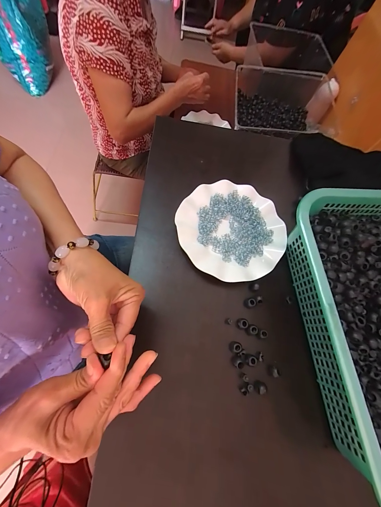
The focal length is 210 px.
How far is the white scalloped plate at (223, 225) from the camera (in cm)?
36.3
